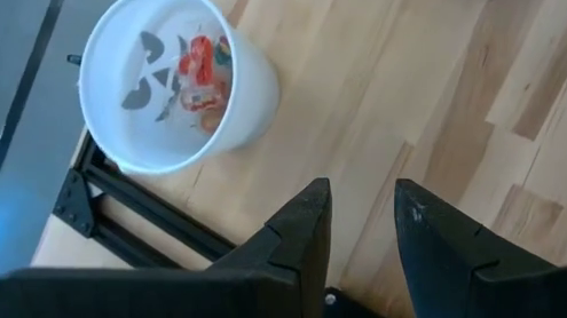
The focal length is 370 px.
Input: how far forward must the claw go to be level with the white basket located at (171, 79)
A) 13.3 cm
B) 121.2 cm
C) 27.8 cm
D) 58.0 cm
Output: C)
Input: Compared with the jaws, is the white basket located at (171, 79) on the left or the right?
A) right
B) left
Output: B)
